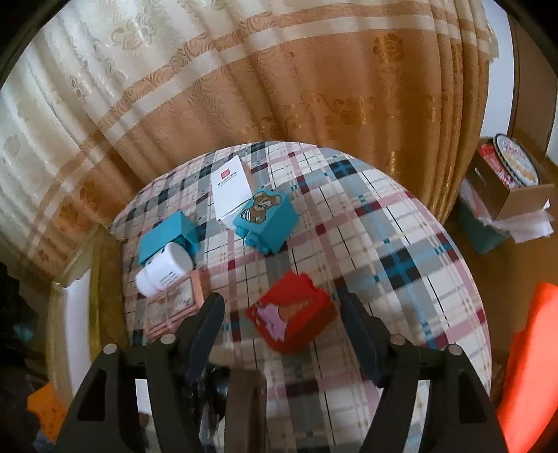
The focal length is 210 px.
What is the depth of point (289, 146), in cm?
24.1
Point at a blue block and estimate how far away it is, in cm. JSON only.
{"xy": [266, 221], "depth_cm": 15.5}
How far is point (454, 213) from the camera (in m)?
0.648
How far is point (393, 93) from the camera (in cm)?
37.4
